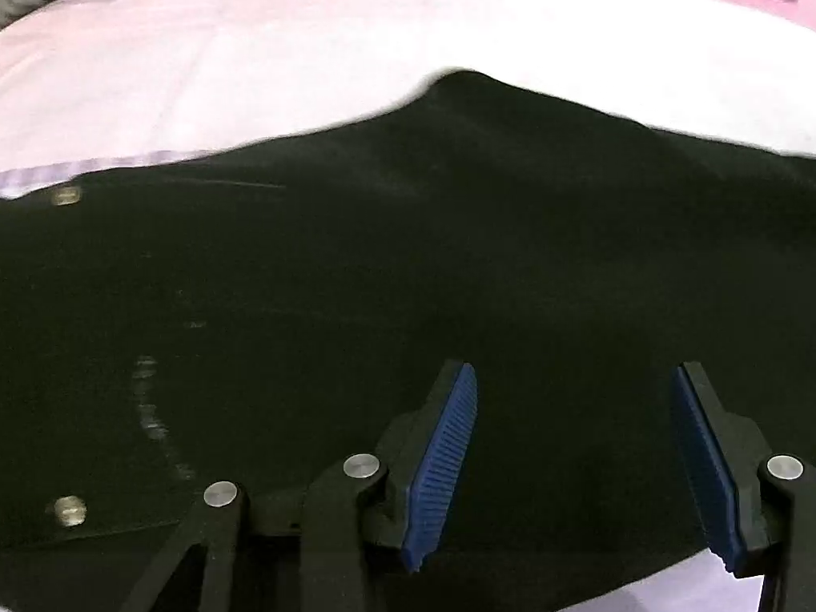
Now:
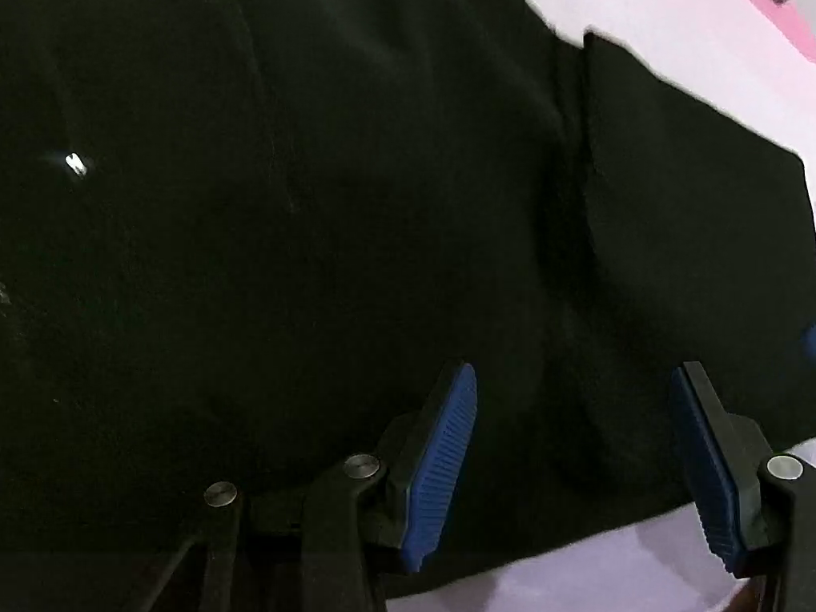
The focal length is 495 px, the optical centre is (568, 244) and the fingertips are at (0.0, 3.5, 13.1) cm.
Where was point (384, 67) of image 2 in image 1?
[408, 198]
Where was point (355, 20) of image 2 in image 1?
[376, 167]
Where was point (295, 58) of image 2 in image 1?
[333, 210]
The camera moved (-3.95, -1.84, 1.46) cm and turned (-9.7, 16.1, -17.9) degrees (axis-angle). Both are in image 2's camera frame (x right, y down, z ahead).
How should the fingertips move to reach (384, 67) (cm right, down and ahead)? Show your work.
Same point in image 1: (408, 198)
Lens distortion: too large to triangulate
Estimated depth ~ 14.8 cm
Right of the camera ~ -6.1 cm
Down from the camera ~ -5.8 cm
Offset = (right, down, depth) - fingertips = (-6.1, -5.8, 14.8) - (0.0, 3.5, 13.1) = (-6.1, -9.3, 1.7) cm
Would closing now pinch that exact spot? no
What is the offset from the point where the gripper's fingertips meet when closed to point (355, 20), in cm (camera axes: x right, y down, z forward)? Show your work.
Same point in image 1: (376, 167)
Lens distortion: too large to triangulate
Estimated depth ~ 14.1 cm
Right of the camera ~ -7.0 cm
Down from the camera ~ -7.4 cm
Offset = (right, down, depth) - fingertips = (-7.0, -7.4, 14.1) - (0.0, 3.5, 13.1) = (-7.0, -10.9, 1.0) cm
Would closing now pinch that exact spot? no
